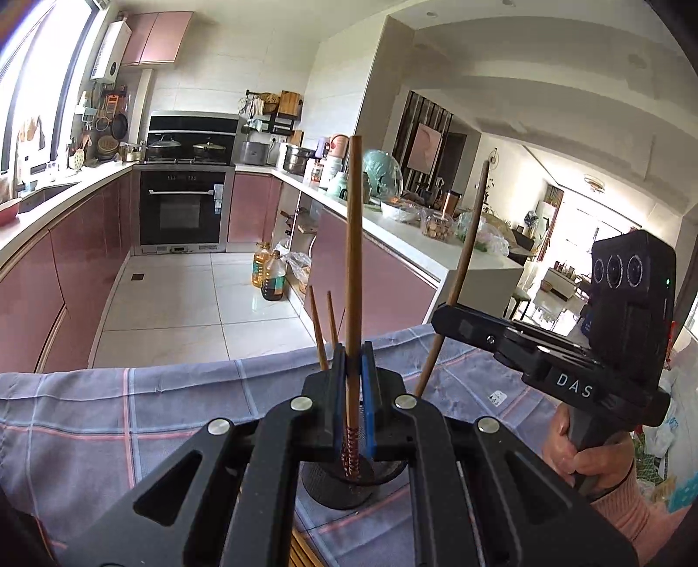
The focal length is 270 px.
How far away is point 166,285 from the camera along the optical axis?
5.262 ft

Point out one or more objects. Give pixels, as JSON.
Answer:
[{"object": "chopstick", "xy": [352, 261]}]

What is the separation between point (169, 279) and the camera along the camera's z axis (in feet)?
5.47

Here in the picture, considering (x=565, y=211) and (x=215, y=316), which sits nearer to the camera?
(x=215, y=316)

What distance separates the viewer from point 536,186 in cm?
515.2

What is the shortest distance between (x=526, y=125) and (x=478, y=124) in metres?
1.00

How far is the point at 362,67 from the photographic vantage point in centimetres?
147.8

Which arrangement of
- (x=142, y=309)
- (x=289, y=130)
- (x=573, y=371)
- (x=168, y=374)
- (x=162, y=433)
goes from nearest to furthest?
(x=573, y=371), (x=162, y=433), (x=168, y=374), (x=142, y=309), (x=289, y=130)

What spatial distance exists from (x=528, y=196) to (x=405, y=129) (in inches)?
154.93

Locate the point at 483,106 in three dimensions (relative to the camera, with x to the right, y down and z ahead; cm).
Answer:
(182.6, -243.8, 280.6)

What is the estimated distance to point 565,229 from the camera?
15.740 feet

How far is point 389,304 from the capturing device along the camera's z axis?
0.94 metres

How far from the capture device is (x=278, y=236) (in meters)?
2.06

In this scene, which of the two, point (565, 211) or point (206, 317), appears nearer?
point (206, 317)

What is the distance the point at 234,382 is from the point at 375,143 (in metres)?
1.84

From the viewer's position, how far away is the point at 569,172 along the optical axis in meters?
3.88

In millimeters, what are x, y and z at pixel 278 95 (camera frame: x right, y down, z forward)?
(-747, -1910, 2191)

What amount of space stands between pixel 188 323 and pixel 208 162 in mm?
1337
